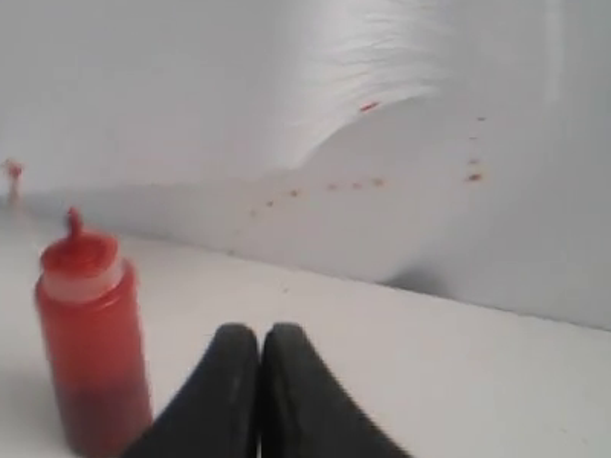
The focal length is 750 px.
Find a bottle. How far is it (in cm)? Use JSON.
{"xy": [92, 347], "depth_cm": 52.9}
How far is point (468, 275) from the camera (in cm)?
71.2
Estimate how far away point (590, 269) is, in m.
0.659
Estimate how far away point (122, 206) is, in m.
0.826
